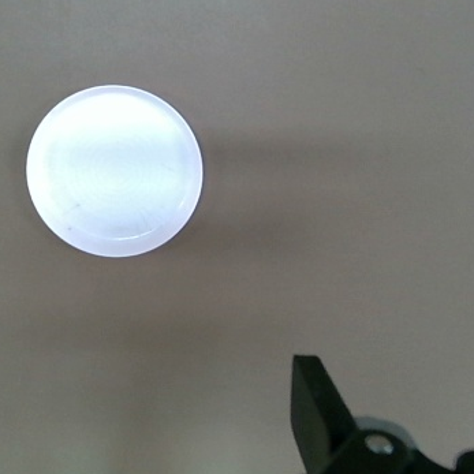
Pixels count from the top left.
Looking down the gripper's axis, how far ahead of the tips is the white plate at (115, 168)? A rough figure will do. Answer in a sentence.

Ignoring sideways offset, the white plate is ahead of the fingertips along the gripper's pointing direction by 16 in.

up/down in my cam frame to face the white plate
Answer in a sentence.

Per the wrist feed, pointing the jaws at the white plate needs a move up.

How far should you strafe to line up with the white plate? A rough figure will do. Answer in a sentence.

The sideways correction needed to align the end effector with the white plate is 2 in left.

